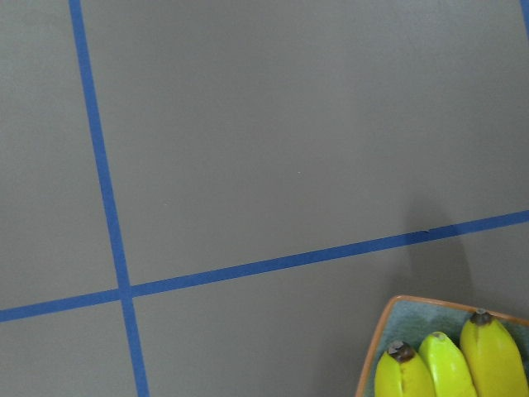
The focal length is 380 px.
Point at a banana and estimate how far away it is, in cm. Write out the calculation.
Location: (491, 351)
Edge pixels: (469, 365), (517, 348)
Span in the image = sqrt((517 - 469)**2 + (365 - 348)**2) = 51 px
True span ~ 3.4 cm
Depth = focal length * true span / span in the image = 380 * 3.4 / 51 = 25.3 cm
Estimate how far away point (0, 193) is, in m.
0.333
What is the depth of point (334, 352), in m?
0.335
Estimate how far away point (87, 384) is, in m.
0.330
